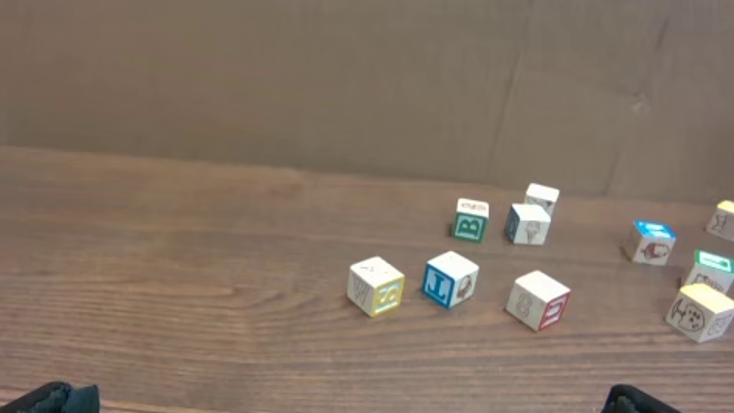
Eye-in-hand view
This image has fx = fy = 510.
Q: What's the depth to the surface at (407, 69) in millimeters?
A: The photo places the surface at (407, 69) at a depth of 579 millimetres.
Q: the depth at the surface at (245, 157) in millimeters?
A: The photo places the surface at (245, 157) at a depth of 641 millimetres.
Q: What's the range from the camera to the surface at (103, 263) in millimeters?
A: Seen from the camera, the surface at (103, 263) lies at a depth of 405 millimetres.
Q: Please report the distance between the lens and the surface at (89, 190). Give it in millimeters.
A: The distance from the camera to the surface at (89, 190) is 519 millimetres.
